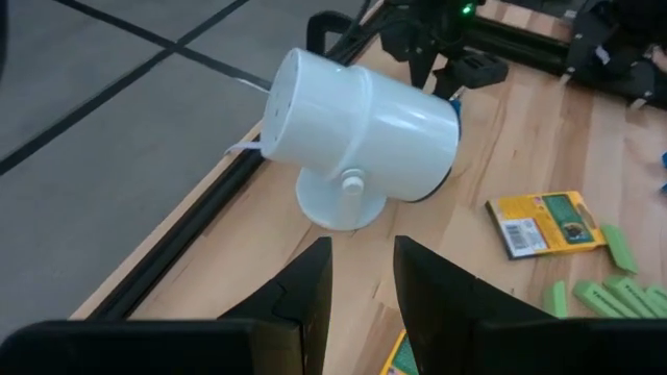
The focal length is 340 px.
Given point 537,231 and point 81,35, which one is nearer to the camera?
point 537,231

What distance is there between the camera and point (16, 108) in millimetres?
1602

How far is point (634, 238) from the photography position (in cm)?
37.8

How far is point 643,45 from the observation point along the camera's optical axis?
1.537 ft

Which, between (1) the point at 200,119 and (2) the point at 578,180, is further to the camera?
(1) the point at 200,119

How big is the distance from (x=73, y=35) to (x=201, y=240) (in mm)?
2320

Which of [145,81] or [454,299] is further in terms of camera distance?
[145,81]

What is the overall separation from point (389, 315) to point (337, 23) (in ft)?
1.463

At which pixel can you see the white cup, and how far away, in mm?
[360,130], 258 mm

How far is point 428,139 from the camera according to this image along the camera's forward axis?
27.8cm

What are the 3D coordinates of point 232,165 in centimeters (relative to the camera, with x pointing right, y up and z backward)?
(-11.8, 3.0, -38.9)

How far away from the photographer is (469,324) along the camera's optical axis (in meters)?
0.059

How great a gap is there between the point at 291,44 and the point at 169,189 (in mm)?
1138

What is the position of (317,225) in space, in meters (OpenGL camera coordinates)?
(-0.020, -0.038, -0.370)

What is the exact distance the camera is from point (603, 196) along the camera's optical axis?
40.9cm

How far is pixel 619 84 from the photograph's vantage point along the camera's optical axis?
1.639 feet

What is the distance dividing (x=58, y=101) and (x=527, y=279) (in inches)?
82.56

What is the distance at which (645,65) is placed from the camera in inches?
20.35
